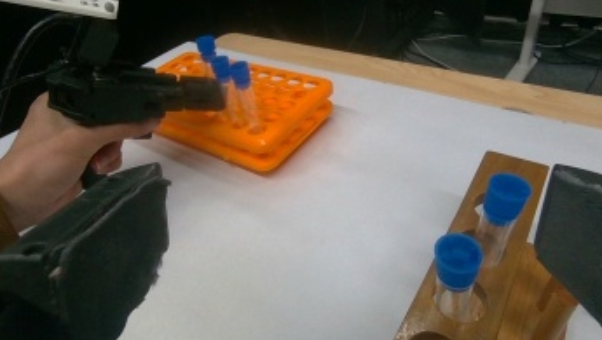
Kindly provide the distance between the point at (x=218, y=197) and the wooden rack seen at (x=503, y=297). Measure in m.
0.261 m.

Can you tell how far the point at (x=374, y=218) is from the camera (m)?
0.314 m.

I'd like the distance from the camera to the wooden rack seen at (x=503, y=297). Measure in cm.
16.1 cm.

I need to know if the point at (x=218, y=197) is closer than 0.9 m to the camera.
Yes.

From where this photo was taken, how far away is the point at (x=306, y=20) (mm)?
1724 mm.

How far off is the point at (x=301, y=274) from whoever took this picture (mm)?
285 mm.

